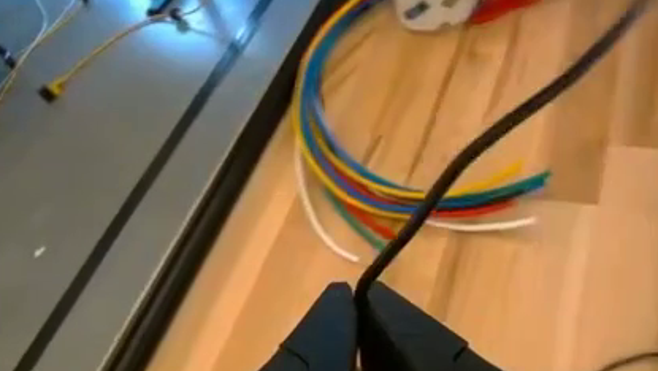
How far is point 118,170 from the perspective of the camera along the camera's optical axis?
1972mm

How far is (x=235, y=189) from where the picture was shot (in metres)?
0.45

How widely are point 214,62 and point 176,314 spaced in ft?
6.56

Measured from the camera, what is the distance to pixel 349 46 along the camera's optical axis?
21.05 inches

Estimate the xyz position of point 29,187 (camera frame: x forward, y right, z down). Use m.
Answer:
(2.089, -1.263, 0.008)

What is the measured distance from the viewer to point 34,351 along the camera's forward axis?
1507 millimetres

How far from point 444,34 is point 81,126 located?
7.059 feet

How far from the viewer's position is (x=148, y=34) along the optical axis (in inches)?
103.04

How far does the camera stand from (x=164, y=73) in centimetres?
231.7

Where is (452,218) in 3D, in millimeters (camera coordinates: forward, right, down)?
(361, 85, 23)

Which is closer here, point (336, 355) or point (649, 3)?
point (336, 355)

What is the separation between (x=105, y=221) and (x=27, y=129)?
973 mm

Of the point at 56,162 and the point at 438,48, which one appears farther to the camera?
the point at 56,162

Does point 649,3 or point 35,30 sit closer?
point 649,3

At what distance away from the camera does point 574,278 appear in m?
0.32

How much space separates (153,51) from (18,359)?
1.54 meters

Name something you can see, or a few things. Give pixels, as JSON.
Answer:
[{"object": "cord", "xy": [487, 135]}]

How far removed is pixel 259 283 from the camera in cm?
38.1
